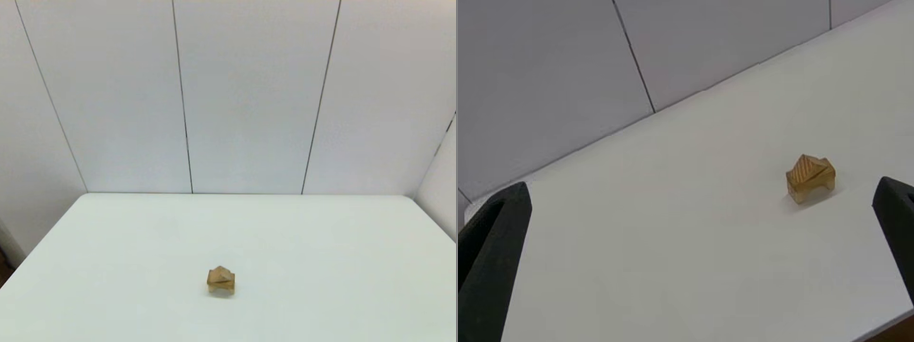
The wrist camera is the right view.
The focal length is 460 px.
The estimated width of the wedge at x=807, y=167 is 0.067 metres.
